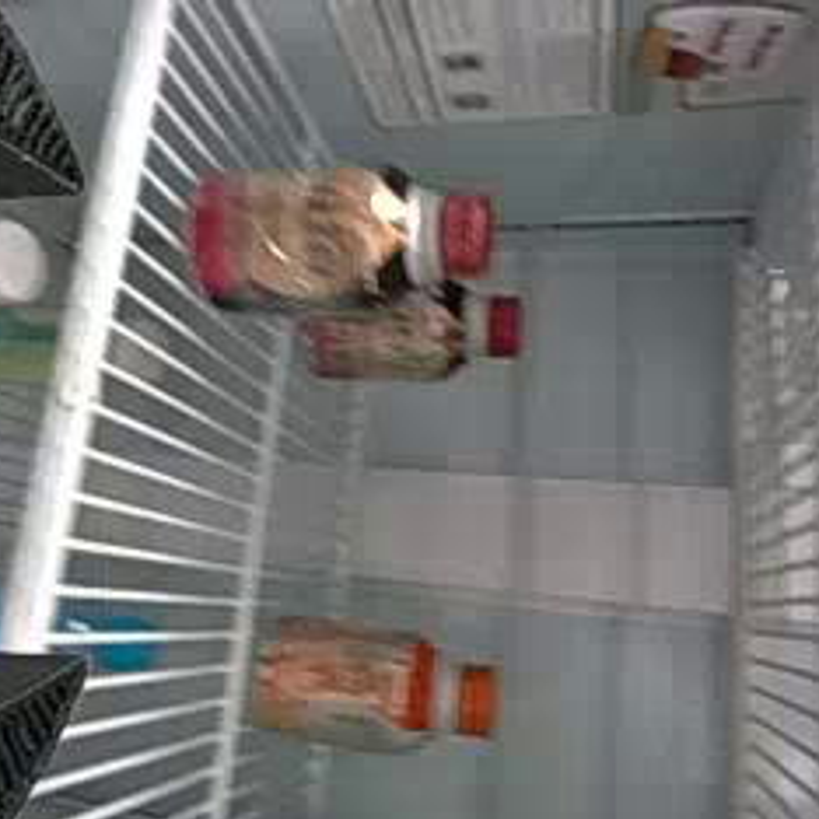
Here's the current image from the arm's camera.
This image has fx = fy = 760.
Which way across the photo must the orange-capped bottle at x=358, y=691 be dragged so that it reaches the orange cap at x=481, y=677? Choose right or left.
1: left
2: right
Answer: 2
Is the orange-capped bottle wider than 3 cm in width?
1: Yes
2: No
Answer: 1
